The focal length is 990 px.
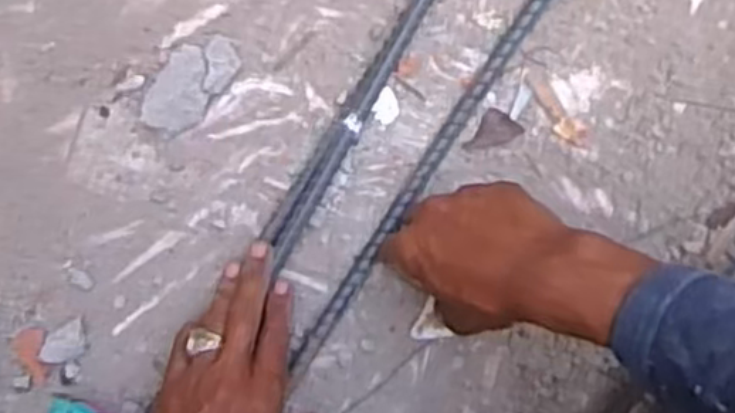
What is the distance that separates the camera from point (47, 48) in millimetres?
637

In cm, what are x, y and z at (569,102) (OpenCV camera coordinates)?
(12.5, -6.4, 64.4)

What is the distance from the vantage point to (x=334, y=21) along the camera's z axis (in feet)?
2.100

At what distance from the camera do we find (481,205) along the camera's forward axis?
0.552 metres

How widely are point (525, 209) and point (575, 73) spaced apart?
137 mm

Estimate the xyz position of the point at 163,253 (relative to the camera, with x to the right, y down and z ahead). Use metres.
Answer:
(-0.135, 0.031, 0.642)

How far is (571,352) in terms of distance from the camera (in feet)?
2.119

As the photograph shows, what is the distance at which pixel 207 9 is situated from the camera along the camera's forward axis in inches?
25.20

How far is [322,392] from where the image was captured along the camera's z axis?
0.643 meters

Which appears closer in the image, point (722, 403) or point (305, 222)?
point (722, 403)

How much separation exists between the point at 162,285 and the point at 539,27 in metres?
0.293

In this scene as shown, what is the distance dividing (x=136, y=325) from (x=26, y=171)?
12.8cm

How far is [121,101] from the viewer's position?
0.638 m

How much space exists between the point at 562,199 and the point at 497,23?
0.389 feet

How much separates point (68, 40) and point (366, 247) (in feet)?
0.785

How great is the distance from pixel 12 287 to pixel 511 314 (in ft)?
1.095

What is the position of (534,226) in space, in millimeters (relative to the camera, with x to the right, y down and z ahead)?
(85, 11, 530)

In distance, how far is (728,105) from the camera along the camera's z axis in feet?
2.102

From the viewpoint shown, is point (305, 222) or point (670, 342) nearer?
point (670, 342)

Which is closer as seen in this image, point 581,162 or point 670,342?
point 670,342

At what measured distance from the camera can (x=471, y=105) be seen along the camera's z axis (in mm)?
637
